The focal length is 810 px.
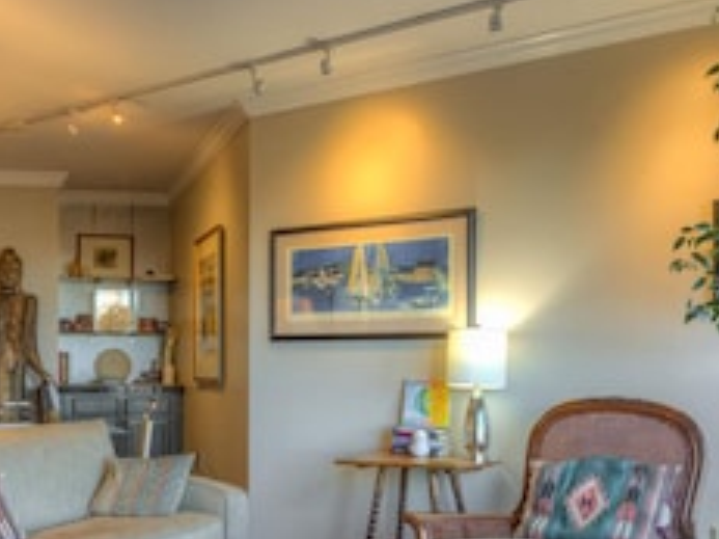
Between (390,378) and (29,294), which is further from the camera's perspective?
(29,294)

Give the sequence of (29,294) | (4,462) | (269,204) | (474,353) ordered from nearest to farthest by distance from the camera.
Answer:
(4,462) < (474,353) < (269,204) < (29,294)

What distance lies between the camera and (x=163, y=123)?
188 inches

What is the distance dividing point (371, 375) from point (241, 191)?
4.47 ft

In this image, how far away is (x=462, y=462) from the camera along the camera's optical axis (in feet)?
11.6

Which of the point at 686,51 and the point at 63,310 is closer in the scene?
the point at 686,51

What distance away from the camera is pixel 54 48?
353cm

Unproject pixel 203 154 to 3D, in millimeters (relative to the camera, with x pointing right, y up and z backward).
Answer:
(-1069, 757, -5463)

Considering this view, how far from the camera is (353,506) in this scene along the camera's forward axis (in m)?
4.08

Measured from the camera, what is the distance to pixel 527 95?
3.99m

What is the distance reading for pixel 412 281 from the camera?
409 centimetres

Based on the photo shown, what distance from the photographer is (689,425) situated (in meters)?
3.27

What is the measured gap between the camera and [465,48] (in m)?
4.00

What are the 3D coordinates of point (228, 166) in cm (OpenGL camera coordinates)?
(-83, 61, -503)

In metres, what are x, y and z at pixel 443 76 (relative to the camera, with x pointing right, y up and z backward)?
(0.32, 0.87, -4.13)

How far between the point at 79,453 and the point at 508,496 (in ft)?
6.33

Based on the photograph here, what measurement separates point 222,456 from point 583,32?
286 cm

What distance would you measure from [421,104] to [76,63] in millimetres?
1645

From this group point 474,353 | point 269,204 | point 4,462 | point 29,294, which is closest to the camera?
point 4,462

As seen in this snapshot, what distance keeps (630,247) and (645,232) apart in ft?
0.26

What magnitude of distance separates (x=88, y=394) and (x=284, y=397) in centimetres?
209

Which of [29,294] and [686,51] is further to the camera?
[29,294]

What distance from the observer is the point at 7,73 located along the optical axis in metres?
3.76
